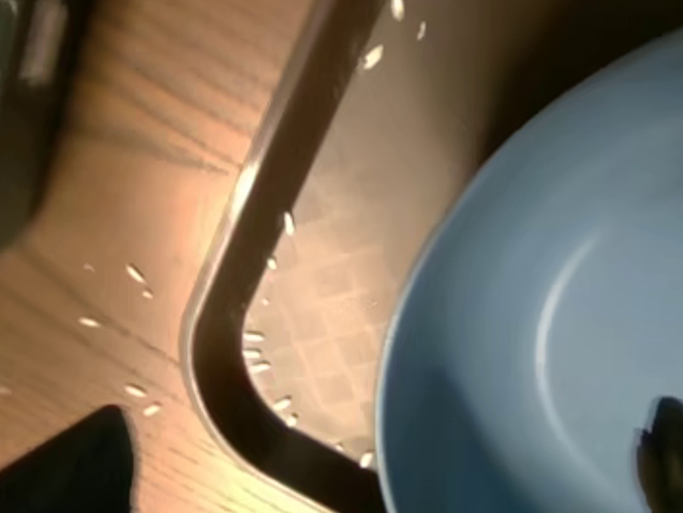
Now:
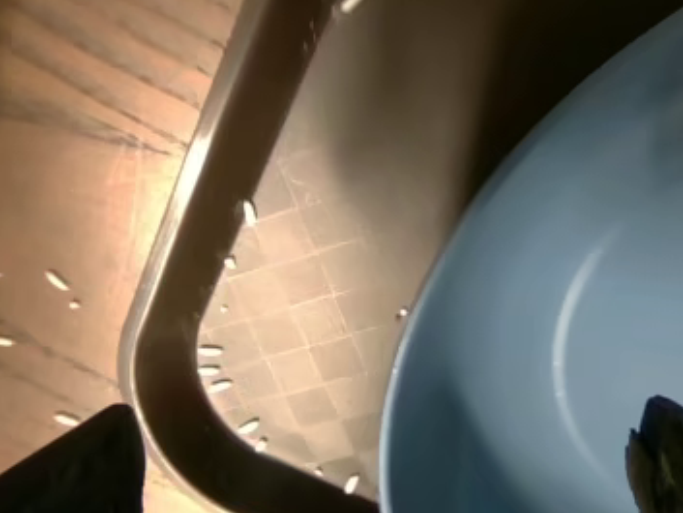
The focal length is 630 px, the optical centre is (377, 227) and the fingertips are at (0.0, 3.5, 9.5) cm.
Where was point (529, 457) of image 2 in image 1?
[517, 447]
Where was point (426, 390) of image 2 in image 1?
[418, 379]
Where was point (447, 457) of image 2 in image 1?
[443, 444]
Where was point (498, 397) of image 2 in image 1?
[486, 385]
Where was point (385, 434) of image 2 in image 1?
[378, 420]
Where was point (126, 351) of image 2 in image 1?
[186, 332]
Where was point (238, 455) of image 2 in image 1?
[273, 429]
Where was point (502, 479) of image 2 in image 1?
[495, 466]
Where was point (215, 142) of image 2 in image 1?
[263, 164]
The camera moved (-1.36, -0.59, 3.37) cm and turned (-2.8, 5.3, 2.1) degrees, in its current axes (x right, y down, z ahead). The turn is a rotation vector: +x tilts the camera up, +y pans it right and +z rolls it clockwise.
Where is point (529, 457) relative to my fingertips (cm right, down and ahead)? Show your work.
Match in image 1: (517, 447)
Lens distortion: small
With the camera's turn undone = (517, 447) rotated by (2.8, -5.3, -2.1) degrees = (462, 406)
Shift in x = 462 − 529 = -67 px
Pixels from centre = 462 − 377 = 85 px
Depth = (focal length × move right − pixels from centre × move ahead) / shift = (630 × (-1.36) − 85 × 3.37) / (-67) = (-856.8 − 286.45) / (-67) = -1143.25 / (-67) = 17.1 cm
Right of the camera = (x − centre x) × depth / focal length = (529 − 377) × 17.1 / 630 = 4.1 cm
Down from the camera = (y − centre y) × depth / focal length = (457 − 227) × 17.1 / 630 = 6.2 cm
From the fingertips = (right, down, depth) − fingertips = (4.1, 6.2, 17.1) − (0.0, 3.5, 9.5) = (4.1, 2.7, 7.6) cm
Would closing now pinch that exact spot? no
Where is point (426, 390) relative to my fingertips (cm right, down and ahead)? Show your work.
Match in image 1: (418, 379)
Lens distortion: small
With the camera's turn undone = (418, 379) rotated by (2.8, -5.3, -2.1) degrees = (364, 346)
Shift in x = 364 − 426 = -62 px
Pixels from centre = 364 − 377 = -13 px
Depth = (focal length × move right − pixels from centre × move ahead) / shift = (630 × (-1.36) − (-13) × 3.37) / (-62) = (-856.8 − (-43.81)) / (-62) = -812.99 / (-62) = 13.1 cm
Right of the camera = (x − centre x) × depth / focal length = (426 − 377) × 13.1 / 630 = 1.0 cm
Down from the camera = (y − centre y) × depth / focal length = (390 − 227) × 13.1 / 630 = 3.4 cm
From the fingertips = (right, down, depth) − fingertips = (1.0, 3.4, 13.1) − (0.0, 3.5, 9.5) = (1.0, -0.1, 3.6) cm
Would closing now pinch that exact spot? no
